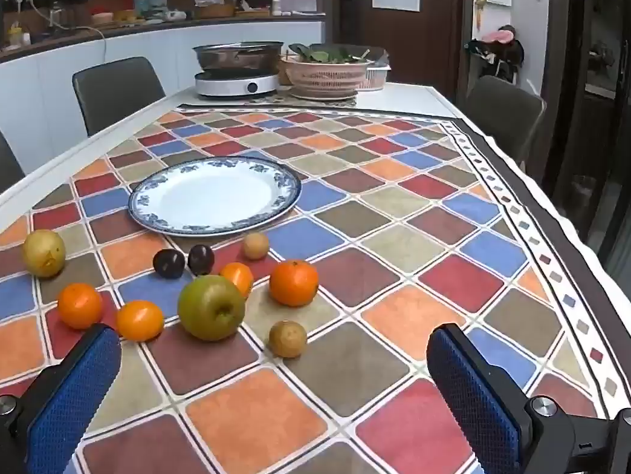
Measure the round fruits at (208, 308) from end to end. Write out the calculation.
Actual span ≈ 4.8 cm
Edge pixels: (177, 308), (245, 308)
Span in pixels = 245 - 177 = 68 px
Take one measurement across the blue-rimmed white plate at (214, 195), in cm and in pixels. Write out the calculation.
Actual span ≈ 21.3 cm
Edge pixels: (128, 204), (300, 190)
Span in pixels = √((300 - 128)² + (204 - 190)²) = 173 px
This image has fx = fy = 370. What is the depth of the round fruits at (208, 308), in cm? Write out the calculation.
Distance = focal length × actual span / span in pixels = 370 × 4.8 / 68 = 26.1 cm
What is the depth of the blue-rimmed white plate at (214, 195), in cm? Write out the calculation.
Distance = focal length × actual span / span in pixels = 370 × 21.3 / 173 = 45.6 cm
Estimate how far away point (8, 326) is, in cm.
26.5
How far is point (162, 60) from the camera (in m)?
1.898
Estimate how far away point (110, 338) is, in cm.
10.1
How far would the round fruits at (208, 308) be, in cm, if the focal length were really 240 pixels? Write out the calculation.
Distance = focal length × actual span / span in pixels = 240 × 4.8 / 68 = 16.9 cm
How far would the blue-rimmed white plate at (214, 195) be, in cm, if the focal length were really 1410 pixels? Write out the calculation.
Distance = focal length × actual span / span in pixels = 1410 × 21.3 / 173 = 173.6 cm
